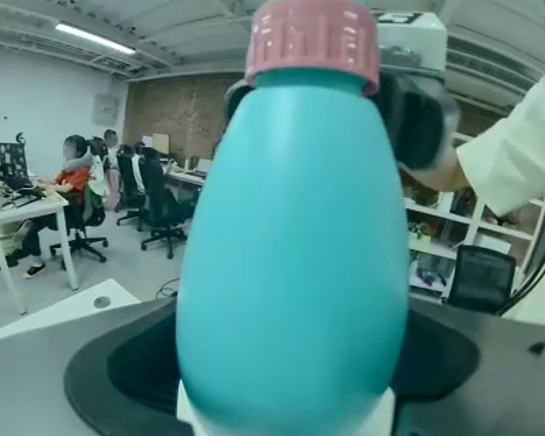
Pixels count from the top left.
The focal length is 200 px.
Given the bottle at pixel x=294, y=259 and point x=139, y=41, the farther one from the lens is point x=139, y=41.
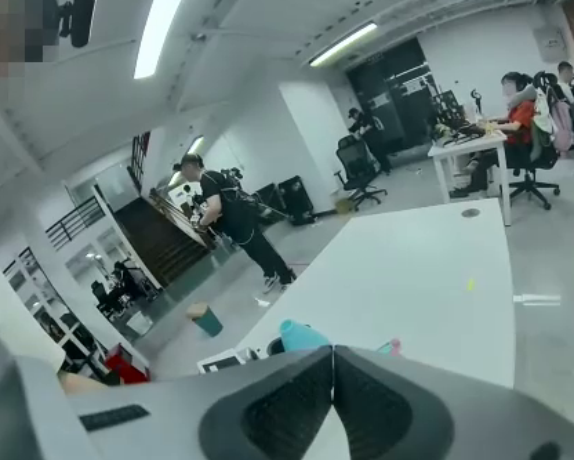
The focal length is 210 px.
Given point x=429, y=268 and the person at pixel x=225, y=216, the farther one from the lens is the person at pixel x=225, y=216.
